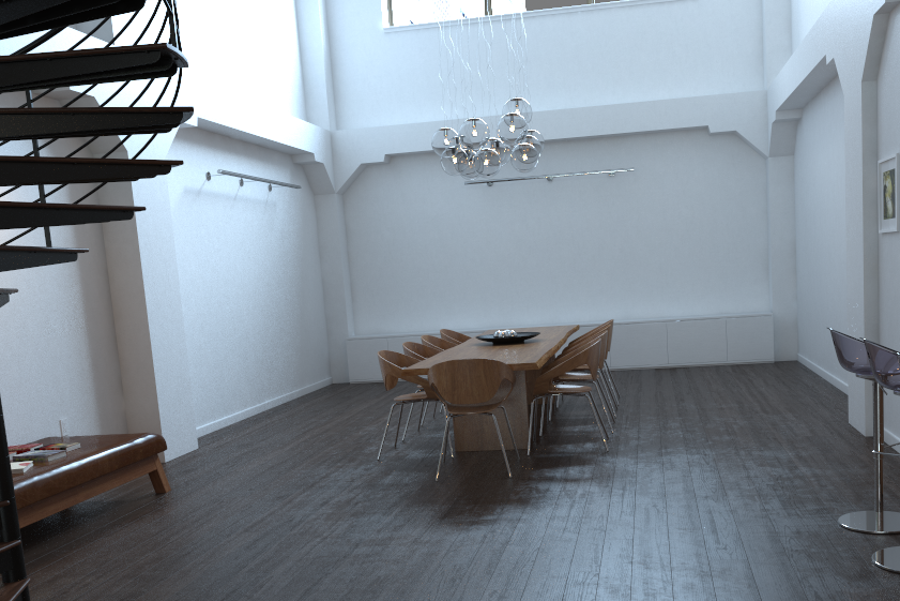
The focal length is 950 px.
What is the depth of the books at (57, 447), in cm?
611.9
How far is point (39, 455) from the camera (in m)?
5.831
